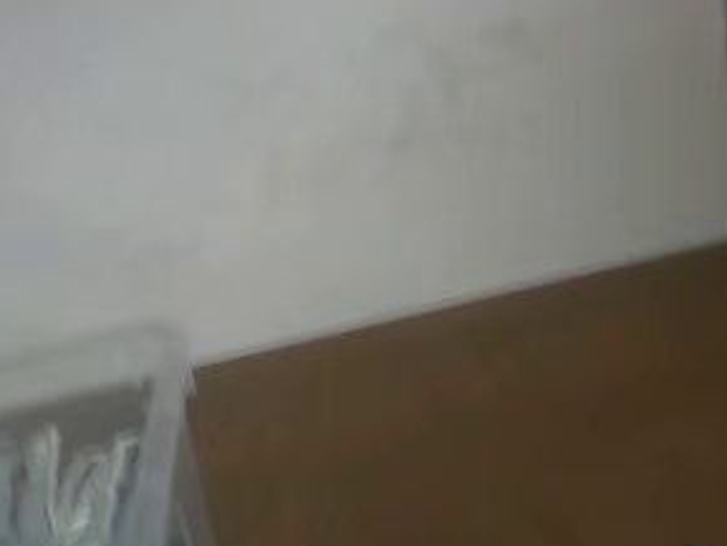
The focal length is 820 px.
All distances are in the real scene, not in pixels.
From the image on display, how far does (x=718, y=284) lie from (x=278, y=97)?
32.6 centimetres

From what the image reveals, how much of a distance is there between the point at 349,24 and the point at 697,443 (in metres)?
0.337

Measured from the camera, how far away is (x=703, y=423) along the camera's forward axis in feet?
1.510

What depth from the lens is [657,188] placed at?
25.57 inches

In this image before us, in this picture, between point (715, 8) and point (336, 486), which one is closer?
point (336, 486)

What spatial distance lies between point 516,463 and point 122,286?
0.322m

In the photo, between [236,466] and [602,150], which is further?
[602,150]

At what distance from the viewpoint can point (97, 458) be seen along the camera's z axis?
30.8 cm

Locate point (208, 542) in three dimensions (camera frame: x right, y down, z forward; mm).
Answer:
(-83, 143, 424)

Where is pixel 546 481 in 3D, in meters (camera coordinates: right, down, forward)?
(0.090, 0.106, 0.434)

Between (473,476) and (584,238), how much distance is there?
268 mm

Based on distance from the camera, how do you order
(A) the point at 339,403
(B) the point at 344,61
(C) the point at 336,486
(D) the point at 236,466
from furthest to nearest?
(B) the point at 344,61
(A) the point at 339,403
(D) the point at 236,466
(C) the point at 336,486

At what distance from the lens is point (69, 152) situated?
22.52 inches

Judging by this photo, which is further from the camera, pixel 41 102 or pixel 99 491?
pixel 41 102

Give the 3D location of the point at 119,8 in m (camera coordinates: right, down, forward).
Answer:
(-0.166, -0.181, 0.546)

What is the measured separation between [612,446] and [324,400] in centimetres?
18.3

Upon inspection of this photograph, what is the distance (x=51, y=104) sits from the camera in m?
0.559

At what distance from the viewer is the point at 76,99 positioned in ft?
1.839

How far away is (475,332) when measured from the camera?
0.602 metres

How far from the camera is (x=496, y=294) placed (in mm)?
655

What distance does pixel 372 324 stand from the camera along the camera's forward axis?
649mm

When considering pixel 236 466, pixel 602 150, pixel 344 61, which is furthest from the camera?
pixel 602 150

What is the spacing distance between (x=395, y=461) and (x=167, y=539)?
0.259m
